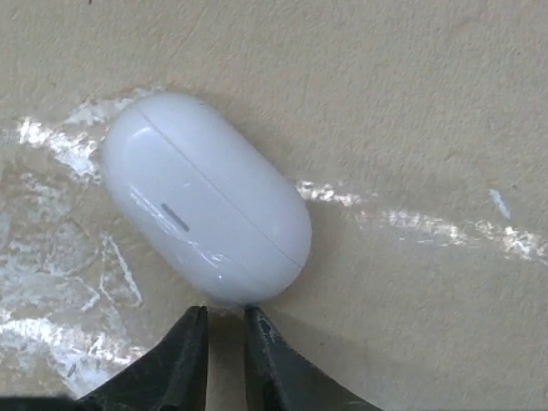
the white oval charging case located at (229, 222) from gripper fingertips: 0.035 m.
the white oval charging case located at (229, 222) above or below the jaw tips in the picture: Above.
